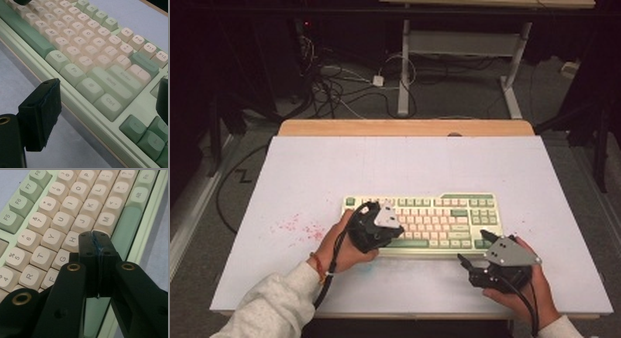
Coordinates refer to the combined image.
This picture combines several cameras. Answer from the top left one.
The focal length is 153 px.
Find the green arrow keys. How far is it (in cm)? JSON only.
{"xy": [148, 134], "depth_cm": 12.5}
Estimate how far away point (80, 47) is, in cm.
17.4
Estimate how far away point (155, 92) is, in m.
0.159
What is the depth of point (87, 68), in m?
0.155
